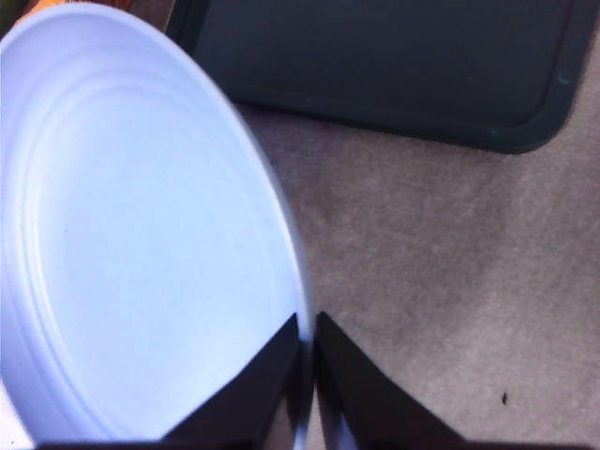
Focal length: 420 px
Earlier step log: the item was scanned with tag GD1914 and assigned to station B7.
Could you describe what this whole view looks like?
A pale, bluish-white round dish fills the left side, seen close up and at a tilt, with dark gripper fingers at its lower edge. Behind it is a greyish-brown surface with a dark, round-cornered tray-like object at the top. A bit of something orange shows in the top left corner.
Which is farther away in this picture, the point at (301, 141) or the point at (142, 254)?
The point at (301, 141).
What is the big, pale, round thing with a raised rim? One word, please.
Plate
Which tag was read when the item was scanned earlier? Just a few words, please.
Tag GD1914
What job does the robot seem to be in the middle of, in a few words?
Gripping or moving a plate
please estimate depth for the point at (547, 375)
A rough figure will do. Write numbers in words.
Eight inches.
